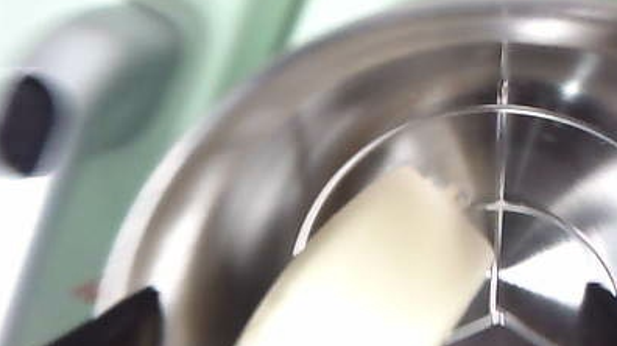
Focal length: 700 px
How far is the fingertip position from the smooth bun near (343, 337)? ~2.7cm.
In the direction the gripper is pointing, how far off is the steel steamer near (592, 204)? ~4.3cm.
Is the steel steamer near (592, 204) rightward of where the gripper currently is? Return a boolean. True
